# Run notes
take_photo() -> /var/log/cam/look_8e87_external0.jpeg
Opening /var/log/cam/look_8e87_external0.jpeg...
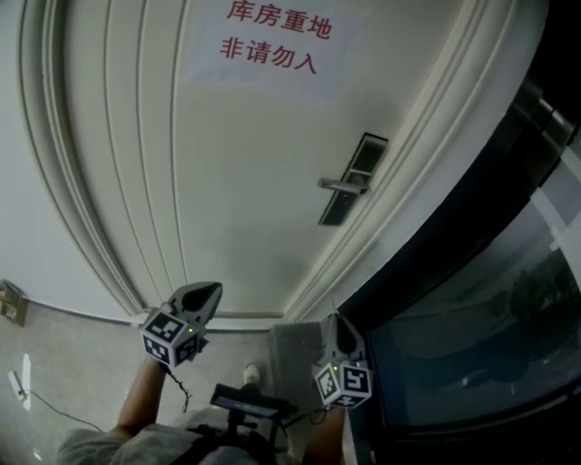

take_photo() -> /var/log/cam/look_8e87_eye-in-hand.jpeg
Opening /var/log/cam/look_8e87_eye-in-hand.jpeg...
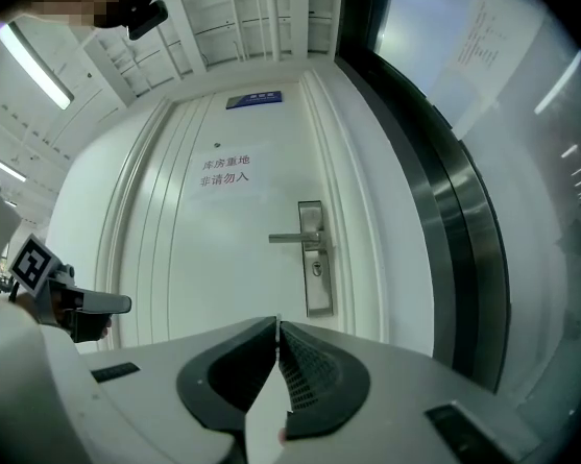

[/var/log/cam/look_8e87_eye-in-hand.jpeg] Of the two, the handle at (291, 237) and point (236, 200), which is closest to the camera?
The handle at (291, 237), I think.
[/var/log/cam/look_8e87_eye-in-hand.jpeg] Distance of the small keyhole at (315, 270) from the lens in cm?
Its depth is about 42.7 cm.
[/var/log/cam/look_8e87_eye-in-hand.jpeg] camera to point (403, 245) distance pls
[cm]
Depth: 42.5 cm.
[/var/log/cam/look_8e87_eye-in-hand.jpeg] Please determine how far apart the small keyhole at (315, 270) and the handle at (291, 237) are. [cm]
Best guess: 12.1 cm.
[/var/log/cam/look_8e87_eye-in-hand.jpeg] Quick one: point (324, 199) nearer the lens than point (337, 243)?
No
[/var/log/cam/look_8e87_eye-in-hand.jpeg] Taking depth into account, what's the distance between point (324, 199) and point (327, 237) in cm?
The distance is about 13.4 cm.
